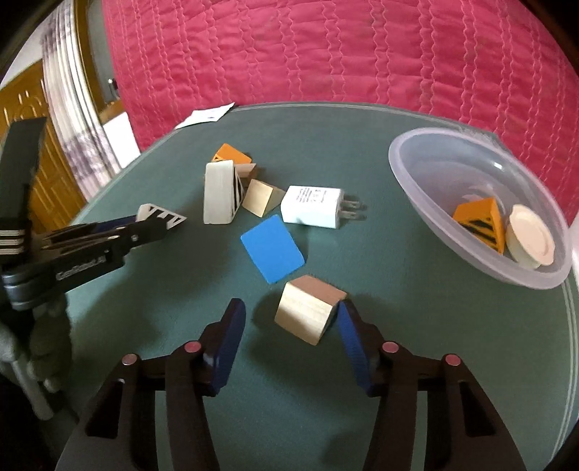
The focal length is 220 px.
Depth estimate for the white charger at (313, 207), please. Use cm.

15.9 centimetres

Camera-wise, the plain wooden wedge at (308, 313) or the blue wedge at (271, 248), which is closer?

the plain wooden wedge

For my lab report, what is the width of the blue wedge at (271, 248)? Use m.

0.031 metres

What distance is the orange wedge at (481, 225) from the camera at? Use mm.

125 millimetres

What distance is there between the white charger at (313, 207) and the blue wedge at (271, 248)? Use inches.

1.7 inches

